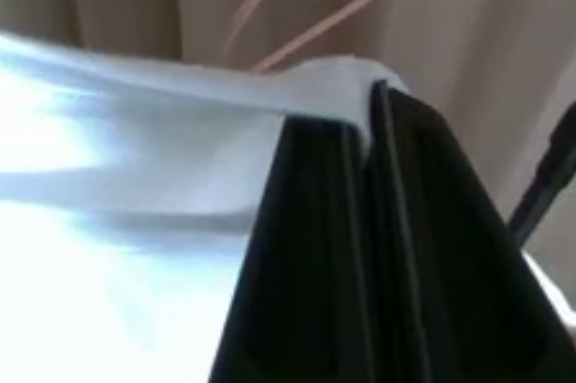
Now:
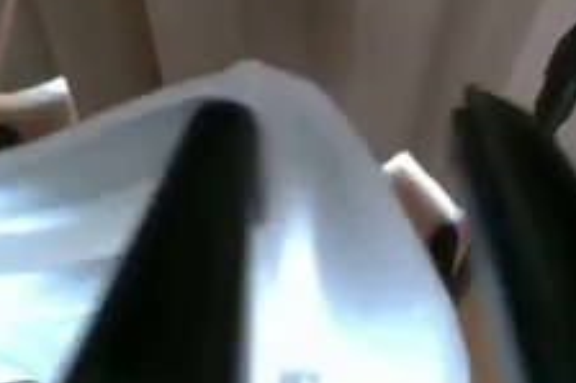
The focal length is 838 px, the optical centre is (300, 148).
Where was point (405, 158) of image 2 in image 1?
hidden
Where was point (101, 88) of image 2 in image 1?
hidden
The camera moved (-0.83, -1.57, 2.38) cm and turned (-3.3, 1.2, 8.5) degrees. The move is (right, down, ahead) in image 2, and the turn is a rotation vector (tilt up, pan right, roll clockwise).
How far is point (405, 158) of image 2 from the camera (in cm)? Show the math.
Same point in image 1: hidden, so can't triangulate
Depth by eye ≈ 137.5 cm
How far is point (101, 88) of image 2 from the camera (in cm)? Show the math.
Same point in image 1: hidden, so can't triangulate
Depth by eye ≈ 129.4 cm
